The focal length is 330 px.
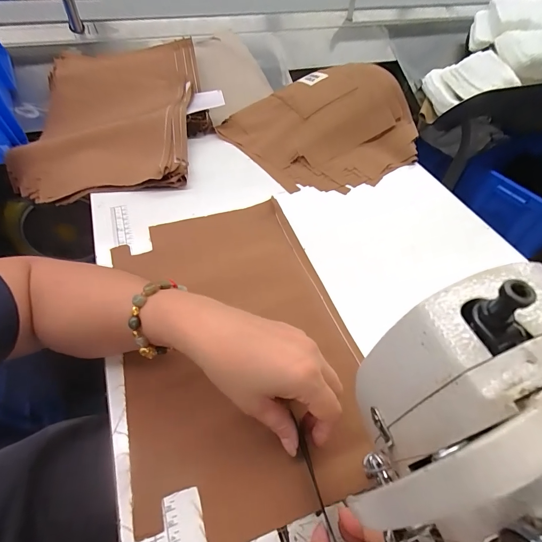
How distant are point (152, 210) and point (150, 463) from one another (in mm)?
319

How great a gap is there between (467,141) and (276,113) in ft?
3.036

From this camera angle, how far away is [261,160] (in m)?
0.566

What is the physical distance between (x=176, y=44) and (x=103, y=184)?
0.447m

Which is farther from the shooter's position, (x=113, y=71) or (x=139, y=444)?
(x=113, y=71)

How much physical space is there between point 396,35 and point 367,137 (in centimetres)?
64.8

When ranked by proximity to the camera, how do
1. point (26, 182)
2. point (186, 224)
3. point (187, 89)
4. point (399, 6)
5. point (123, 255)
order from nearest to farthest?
point (123, 255) < point (186, 224) < point (26, 182) < point (187, 89) < point (399, 6)

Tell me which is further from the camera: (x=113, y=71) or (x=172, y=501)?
(x=113, y=71)

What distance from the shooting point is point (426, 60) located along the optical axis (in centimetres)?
97.0

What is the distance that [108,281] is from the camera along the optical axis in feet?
1.000

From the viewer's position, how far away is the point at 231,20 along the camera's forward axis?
34.19 inches

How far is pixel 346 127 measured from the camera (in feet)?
1.856

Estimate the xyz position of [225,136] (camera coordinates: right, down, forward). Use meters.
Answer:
(-0.082, -0.244, 0.595)

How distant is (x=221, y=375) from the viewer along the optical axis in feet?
0.785

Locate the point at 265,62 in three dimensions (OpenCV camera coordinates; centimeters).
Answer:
(-1.3, -53.3, 83.9)

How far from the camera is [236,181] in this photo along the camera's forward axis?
524mm

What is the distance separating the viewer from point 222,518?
0.827ft

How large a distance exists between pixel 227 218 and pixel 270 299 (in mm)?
158

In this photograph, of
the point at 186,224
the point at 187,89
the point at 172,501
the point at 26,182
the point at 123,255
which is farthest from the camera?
the point at 187,89

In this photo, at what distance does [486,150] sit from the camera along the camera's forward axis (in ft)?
3.775

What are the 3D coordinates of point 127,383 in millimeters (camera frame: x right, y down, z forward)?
(-136, 107, 311)

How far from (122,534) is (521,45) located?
1261mm
